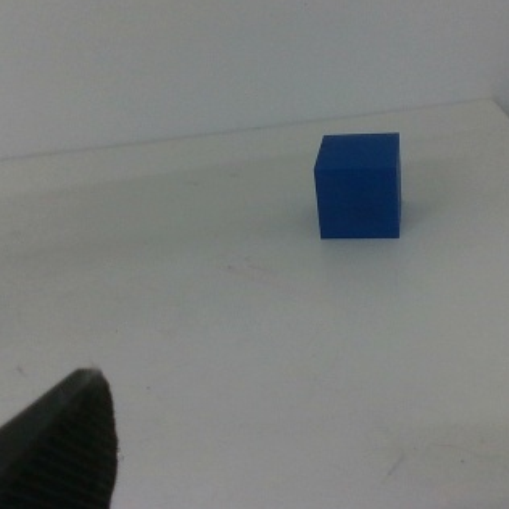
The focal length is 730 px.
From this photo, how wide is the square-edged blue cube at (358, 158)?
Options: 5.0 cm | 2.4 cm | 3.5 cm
5.0 cm
